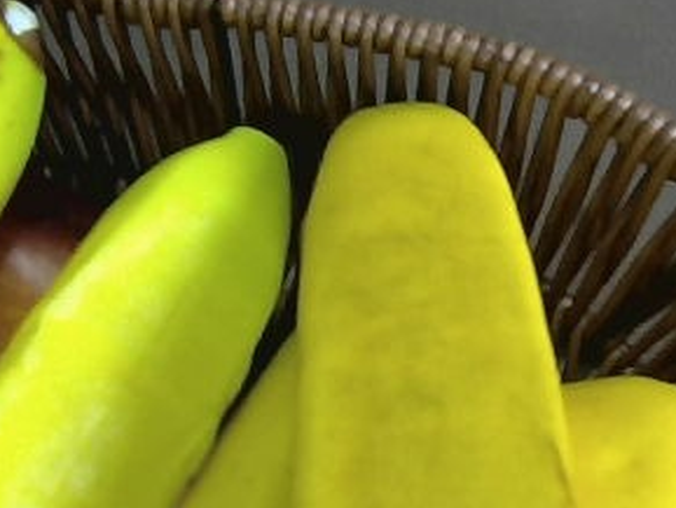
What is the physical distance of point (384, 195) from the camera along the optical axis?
0.531 ft

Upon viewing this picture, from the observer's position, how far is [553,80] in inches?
7.71

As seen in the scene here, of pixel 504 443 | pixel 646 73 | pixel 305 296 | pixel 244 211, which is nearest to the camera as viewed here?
pixel 504 443

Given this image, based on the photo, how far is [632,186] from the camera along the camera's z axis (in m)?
0.201

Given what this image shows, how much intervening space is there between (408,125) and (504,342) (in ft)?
0.160

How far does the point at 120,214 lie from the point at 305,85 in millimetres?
53

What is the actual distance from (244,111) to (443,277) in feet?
0.295

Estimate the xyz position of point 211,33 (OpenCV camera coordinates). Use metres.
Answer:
(-0.024, -0.041, 0.215)

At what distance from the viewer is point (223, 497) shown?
0.161 metres

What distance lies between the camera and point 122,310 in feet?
0.545

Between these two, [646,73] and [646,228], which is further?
[646,73]

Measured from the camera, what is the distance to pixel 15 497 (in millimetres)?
153

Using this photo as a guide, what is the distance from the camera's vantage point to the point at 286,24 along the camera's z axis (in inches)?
8.23

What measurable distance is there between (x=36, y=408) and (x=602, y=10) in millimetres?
150

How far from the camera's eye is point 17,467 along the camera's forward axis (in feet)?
0.508

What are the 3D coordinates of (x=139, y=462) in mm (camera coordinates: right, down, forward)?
(-29, 31, 161)

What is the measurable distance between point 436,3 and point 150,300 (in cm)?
11.5

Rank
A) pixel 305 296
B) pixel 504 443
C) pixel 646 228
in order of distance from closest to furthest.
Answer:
1. pixel 504 443
2. pixel 305 296
3. pixel 646 228

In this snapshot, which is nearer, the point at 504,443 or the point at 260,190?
the point at 504,443

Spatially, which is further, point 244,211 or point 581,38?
point 581,38

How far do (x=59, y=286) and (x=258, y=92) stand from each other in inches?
2.67

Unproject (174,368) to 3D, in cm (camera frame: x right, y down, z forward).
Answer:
(-2.5, 1.7, 16.6)

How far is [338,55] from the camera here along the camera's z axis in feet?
0.684
